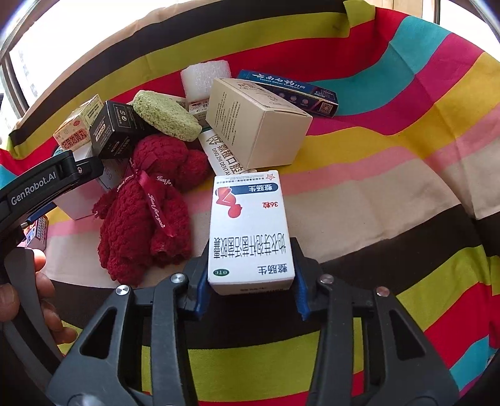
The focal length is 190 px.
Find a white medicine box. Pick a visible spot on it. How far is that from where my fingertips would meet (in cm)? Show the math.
Where the fingertips would meet: at (253, 254), depth ≈ 12.9 cm
White medicine box: at (250, 231), depth ≈ 9.4 cm
Forward = object depth - fingertip depth = 9.4 - 12.9 = -3.5 cm
Right of the fingertips ≈ -0.2 cm
Down from the fingertips ≈ -2.1 cm
Straight-line distance = √(forward² + right² + down²) = √((-3.5)² + (-0.2)² + (-2.1)²) = 4.1 cm
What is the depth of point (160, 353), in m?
0.039
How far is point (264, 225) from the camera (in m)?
0.096
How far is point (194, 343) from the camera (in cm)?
10.5
